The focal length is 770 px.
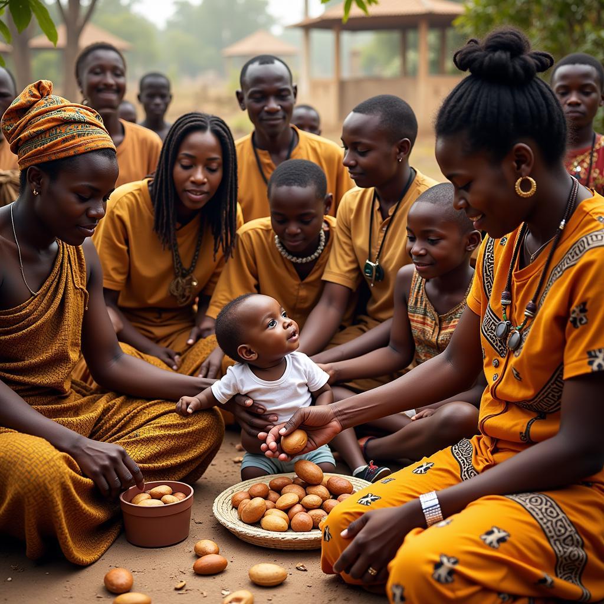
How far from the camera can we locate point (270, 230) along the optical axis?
194 inches

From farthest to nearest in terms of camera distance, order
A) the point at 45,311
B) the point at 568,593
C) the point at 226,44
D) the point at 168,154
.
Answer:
the point at 226,44 > the point at 168,154 > the point at 45,311 > the point at 568,593

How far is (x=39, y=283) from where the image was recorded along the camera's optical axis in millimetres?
3434

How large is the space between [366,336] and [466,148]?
2.22 m

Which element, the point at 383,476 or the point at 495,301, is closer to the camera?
the point at 495,301

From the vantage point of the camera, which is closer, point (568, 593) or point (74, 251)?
point (568, 593)

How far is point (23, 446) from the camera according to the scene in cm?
303

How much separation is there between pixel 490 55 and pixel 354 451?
7.51 feet

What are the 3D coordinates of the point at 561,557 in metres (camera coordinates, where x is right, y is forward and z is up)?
(0.80, 2.35, -0.78)

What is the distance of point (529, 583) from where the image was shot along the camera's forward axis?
2320 millimetres

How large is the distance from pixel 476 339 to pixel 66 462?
171cm

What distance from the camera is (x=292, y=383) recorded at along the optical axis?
3.75 metres

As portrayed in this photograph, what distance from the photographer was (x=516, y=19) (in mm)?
9961

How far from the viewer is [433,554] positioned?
7.44 feet

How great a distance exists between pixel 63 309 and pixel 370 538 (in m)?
1.79

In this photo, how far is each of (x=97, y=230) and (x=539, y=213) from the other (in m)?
3.15

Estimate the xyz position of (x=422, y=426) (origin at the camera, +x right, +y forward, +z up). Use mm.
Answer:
(599, 3812, -620)

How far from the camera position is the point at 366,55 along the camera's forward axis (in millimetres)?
51281

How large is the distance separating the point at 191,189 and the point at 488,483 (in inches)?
110

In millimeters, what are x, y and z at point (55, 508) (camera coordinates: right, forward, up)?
(-967, 3004, -807)

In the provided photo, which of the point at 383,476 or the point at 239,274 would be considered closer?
the point at 383,476

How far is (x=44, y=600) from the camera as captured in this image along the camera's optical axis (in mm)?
2885

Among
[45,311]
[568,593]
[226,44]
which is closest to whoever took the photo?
[568,593]
